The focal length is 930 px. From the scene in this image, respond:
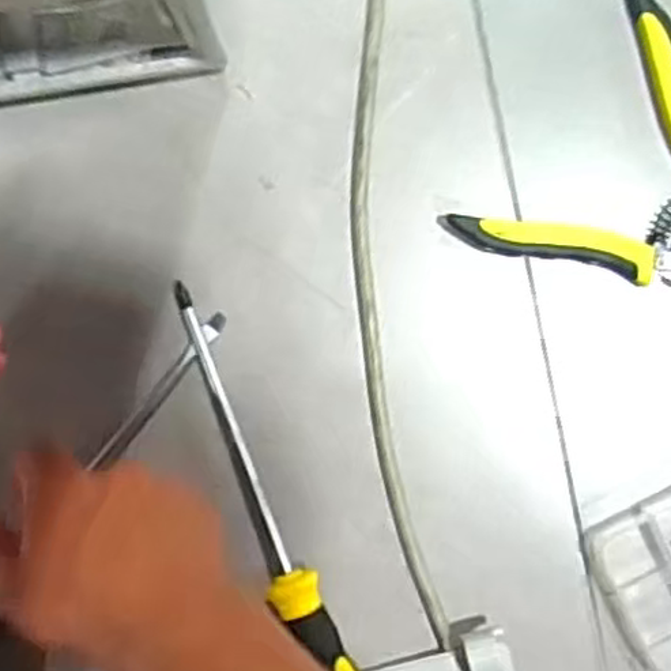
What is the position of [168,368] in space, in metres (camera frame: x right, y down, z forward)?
(-0.081, 0.016, 0.457)

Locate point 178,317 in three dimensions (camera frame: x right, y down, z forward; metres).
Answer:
(-0.075, -0.009, 0.455)

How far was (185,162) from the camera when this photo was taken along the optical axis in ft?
1.493

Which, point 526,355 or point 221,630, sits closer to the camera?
point 221,630

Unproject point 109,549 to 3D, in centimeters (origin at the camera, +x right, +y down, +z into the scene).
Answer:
(-8.3, 7.9, 34.8)

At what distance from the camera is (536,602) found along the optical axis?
0.460 m

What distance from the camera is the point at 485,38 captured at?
0.457 metres

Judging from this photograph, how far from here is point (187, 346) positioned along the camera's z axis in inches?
17.94

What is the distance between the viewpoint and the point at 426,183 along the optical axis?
1.505 feet

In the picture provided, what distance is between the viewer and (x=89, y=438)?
17.89 inches

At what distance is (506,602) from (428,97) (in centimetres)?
25.2

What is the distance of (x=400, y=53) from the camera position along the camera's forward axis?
0.451 meters

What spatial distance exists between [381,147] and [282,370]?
120 mm

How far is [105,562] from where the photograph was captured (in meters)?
0.345

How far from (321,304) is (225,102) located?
0.354ft

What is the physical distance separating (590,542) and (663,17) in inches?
10.20

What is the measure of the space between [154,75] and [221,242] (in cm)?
8.3

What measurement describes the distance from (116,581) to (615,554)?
0.806 ft

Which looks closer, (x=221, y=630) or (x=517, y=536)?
(x=221, y=630)

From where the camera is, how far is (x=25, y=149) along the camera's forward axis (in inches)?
17.70
